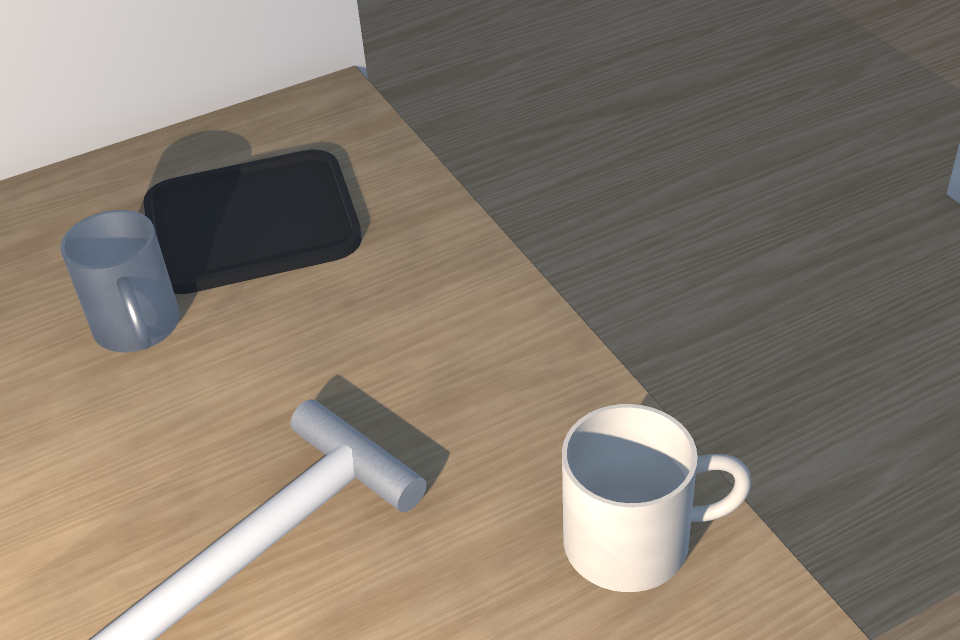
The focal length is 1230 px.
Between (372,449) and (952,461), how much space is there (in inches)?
52.06

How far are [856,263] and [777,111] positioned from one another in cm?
49.6

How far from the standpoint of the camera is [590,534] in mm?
744

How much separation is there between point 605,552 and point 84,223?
1.564 ft

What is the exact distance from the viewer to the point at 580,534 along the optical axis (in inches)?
29.67

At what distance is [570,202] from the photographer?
239.8cm

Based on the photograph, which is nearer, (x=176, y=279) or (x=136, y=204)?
(x=176, y=279)

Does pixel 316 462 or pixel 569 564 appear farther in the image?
pixel 316 462

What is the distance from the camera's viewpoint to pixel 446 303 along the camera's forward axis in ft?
3.200

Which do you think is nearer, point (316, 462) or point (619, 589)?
point (619, 589)

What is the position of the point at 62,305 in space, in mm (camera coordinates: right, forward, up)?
(-340, 1000, 12)

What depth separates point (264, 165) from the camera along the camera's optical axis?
1.113 meters

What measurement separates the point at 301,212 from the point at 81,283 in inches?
8.63

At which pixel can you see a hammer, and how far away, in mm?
[275, 519], 799 mm

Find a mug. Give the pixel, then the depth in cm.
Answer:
[122,284], 89.8 cm

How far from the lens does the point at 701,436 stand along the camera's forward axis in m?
1.946

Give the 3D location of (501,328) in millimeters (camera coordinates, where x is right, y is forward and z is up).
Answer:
(17, 951, -7)

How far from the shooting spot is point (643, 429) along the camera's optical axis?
2.557 ft

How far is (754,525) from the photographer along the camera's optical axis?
0.803 meters
